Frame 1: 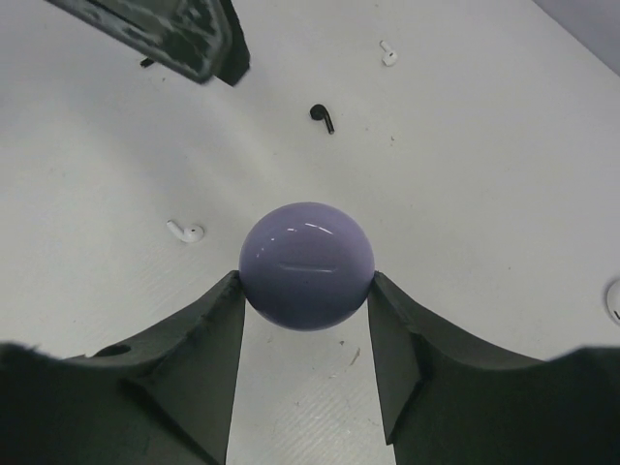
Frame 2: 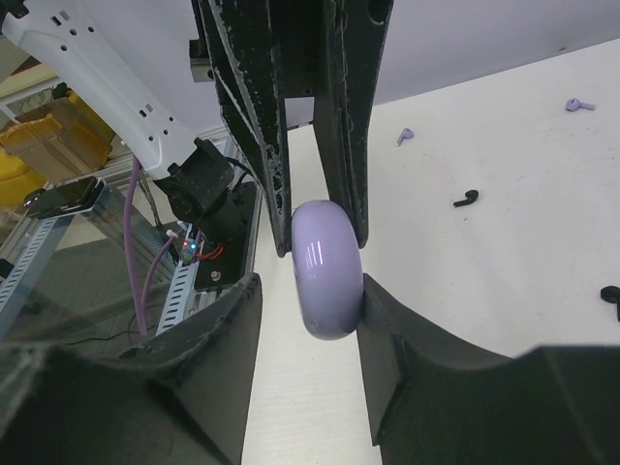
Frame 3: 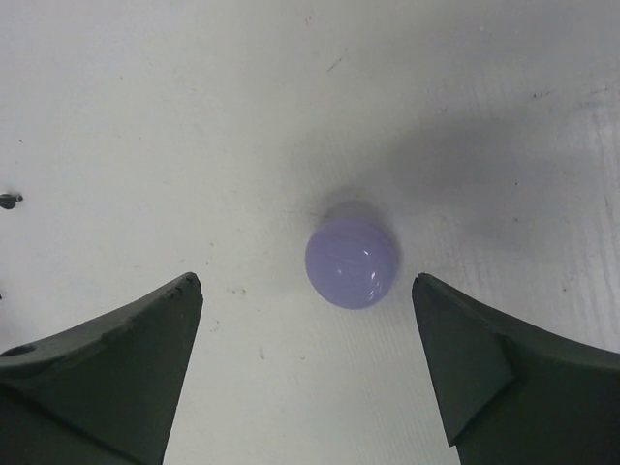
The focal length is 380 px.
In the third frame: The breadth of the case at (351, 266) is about 4.8 cm.
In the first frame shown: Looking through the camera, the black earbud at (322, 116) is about 37.5 cm away.
